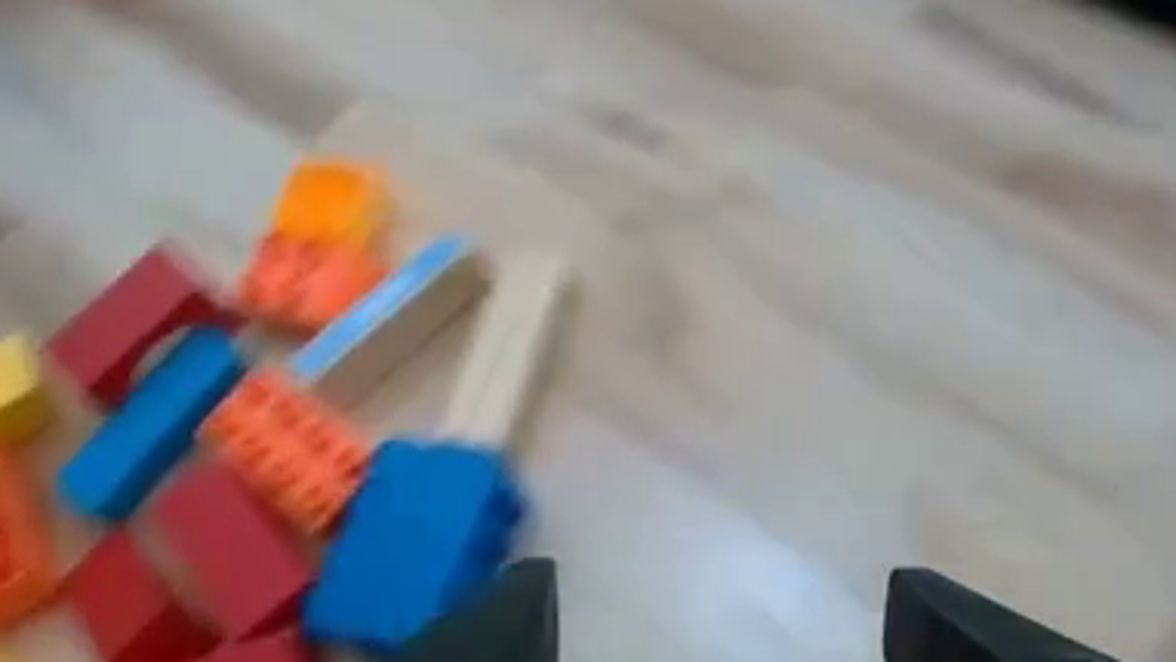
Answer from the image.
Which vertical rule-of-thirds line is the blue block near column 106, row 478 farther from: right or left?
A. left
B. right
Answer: B
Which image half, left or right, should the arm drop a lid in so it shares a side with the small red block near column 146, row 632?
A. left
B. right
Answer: A
